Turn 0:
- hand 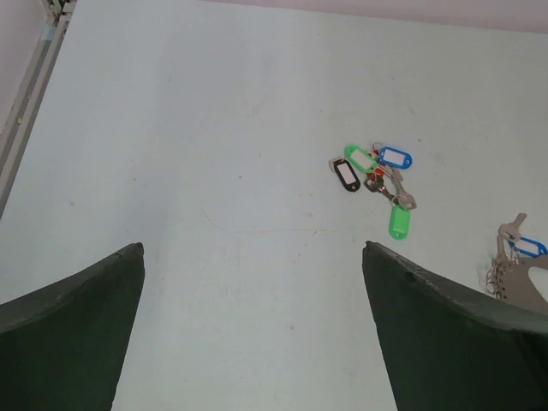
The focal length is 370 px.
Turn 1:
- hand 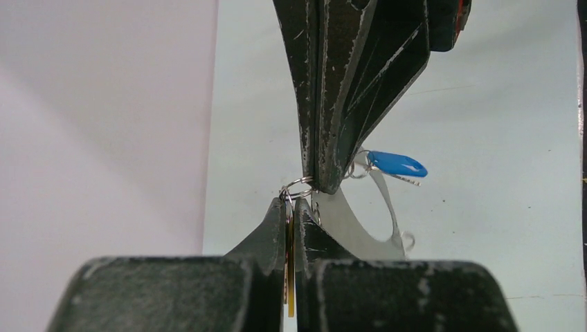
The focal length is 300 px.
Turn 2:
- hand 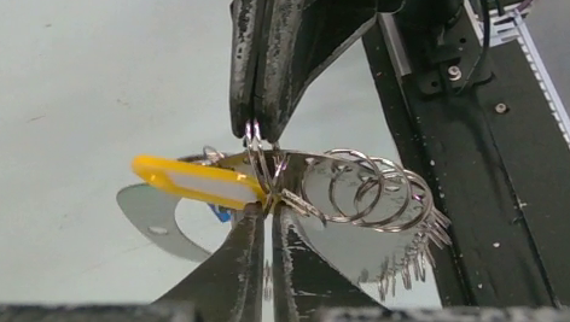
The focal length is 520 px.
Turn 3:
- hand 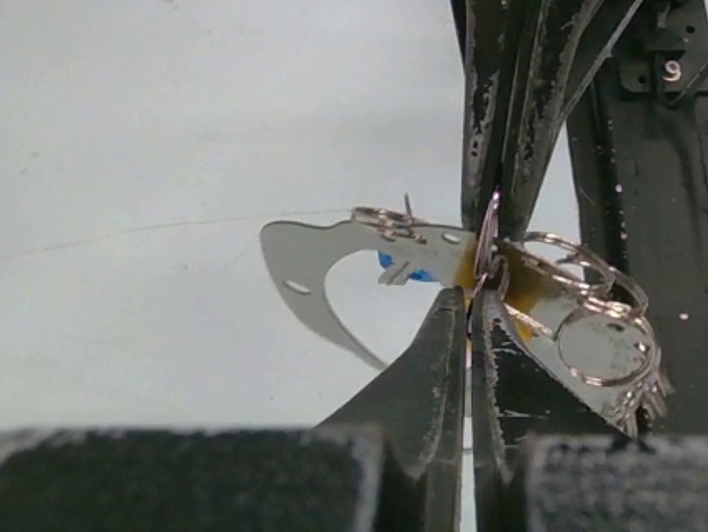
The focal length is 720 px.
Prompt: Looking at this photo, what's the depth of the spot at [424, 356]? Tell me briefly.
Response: Roughly 4.2 in from the viewpoint.

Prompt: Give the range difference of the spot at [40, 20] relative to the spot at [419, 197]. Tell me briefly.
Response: It's 2.8 in deeper.

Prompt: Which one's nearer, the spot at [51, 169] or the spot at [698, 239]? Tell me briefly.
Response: It looks like the spot at [698, 239] is nearer.

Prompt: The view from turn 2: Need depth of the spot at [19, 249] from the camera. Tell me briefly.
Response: It's roughly 21.3 in from the lens.

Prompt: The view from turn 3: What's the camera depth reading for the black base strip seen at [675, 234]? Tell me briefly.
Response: 16.7 in from the camera.

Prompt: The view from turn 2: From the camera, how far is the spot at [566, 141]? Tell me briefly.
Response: The spot at [566, 141] sits about 18.1 in away.

